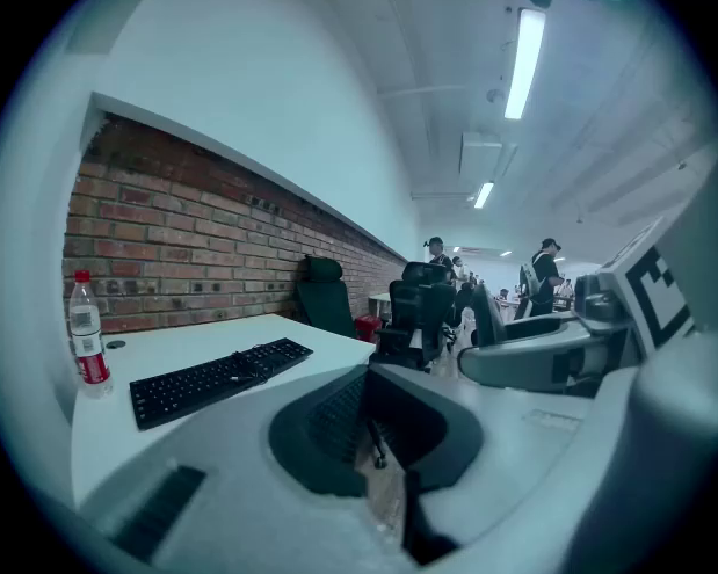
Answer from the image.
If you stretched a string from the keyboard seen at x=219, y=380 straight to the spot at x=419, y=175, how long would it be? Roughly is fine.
approximately 4.0 m
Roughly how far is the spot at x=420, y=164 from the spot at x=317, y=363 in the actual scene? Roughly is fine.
approximately 3.5 m
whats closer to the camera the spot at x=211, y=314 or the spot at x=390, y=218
the spot at x=211, y=314
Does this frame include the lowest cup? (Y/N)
N
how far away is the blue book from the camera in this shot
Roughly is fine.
blue book not found
